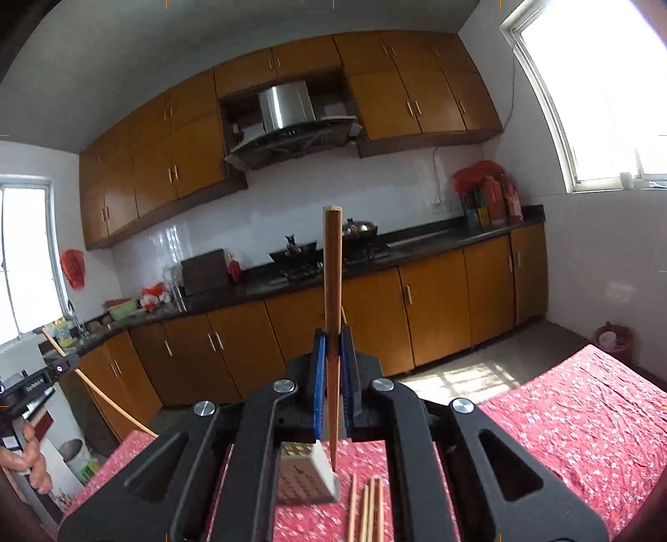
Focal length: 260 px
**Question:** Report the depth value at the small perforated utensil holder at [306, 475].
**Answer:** 0.25 meters or so.

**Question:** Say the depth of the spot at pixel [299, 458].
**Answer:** Close to 0.24 meters.

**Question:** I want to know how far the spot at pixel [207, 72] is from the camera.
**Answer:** Looks like 1.31 meters.

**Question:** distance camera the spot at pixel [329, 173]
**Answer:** It's 1.83 meters away.

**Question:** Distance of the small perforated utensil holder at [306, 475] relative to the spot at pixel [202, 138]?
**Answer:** roughly 1.84 meters

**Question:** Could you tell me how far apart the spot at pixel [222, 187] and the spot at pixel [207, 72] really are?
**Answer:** It's about 0.95 meters.

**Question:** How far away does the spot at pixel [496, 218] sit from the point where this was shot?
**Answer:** Estimated at 1.55 meters.

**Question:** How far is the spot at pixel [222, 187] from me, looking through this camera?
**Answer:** About 1.59 meters.

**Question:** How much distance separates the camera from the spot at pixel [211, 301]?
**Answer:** 1.48 meters from the camera.

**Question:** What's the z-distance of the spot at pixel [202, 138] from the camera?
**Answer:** Its depth is about 1.41 meters.

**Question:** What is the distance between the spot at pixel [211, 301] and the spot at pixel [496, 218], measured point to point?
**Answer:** Close to 2.01 meters.

